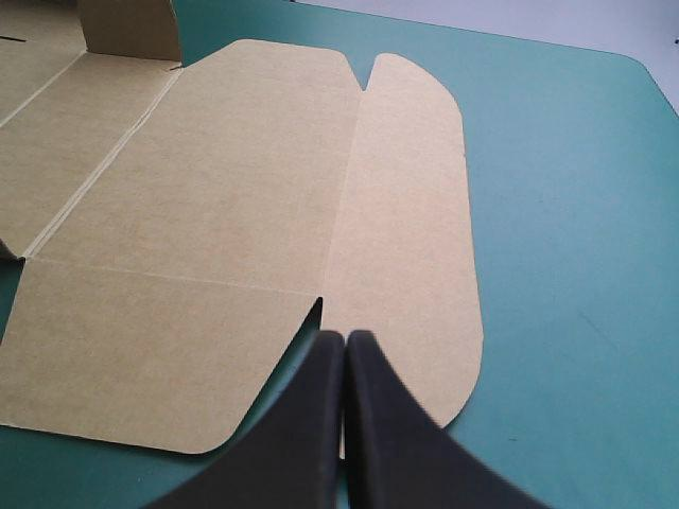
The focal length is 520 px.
Depth reading at the notch at pixel (316, 308)? -> approximately 32.5 centimeters
What's the distance between the notch at pixel (316, 308) and the point at (641, 336)? -> approximately 20.9 centimeters
Could you estimate how far the point at (36, 365) is from the camera? -> approximately 27.6 centimeters
I'm trying to tell which is farther from the camera, the point at (87, 381) or the point at (171, 137). -> the point at (171, 137)
If I'm looking through this camera, how far away is the point at (641, 336)? -> approximately 33.9 centimeters
Depth-wise, the point at (507, 322) or the point at (32, 350): which comes first? -> the point at (32, 350)
